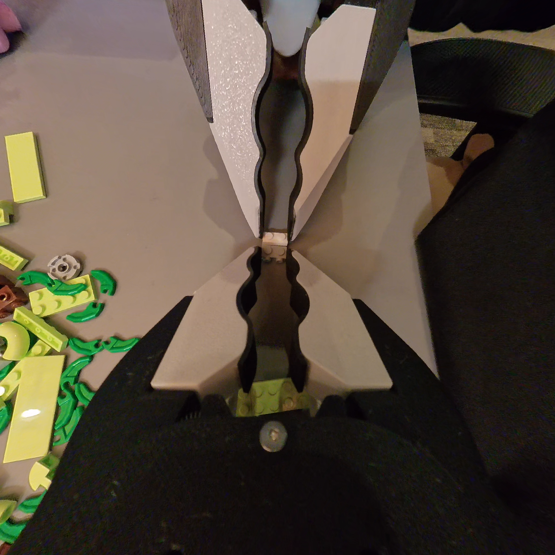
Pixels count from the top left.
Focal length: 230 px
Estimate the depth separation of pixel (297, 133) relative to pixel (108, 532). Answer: ~137 mm
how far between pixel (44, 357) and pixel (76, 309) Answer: ~28 mm
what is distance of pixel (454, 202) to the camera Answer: ~146 mm
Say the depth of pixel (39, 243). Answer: ~141 mm
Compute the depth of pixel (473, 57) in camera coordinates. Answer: ~231 mm
